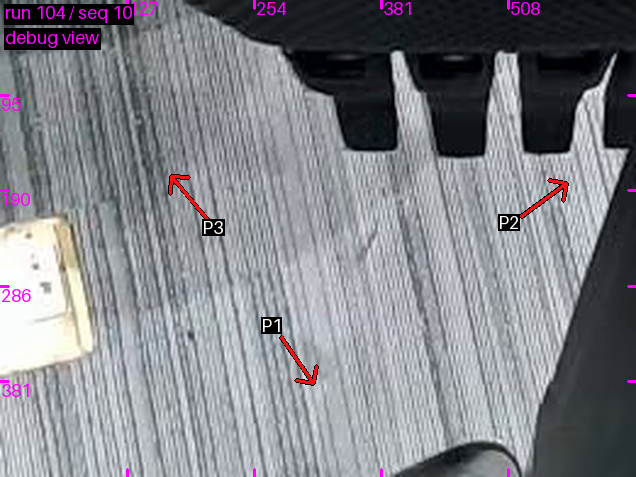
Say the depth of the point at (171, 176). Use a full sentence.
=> From where the picture was taken, the point at (171, 176) is about 26.4 inches away.
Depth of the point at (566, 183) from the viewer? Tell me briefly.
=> The depth of the point at (566, 183) is 23.6 inches.
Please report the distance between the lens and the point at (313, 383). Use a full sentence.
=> From where the picture was taken, the point at (313, 383) is about 24.5 inches away.
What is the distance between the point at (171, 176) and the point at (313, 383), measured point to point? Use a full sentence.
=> A straight line from the point at (171, 176) to the point at (313, 383) would be 8.2 inches long.
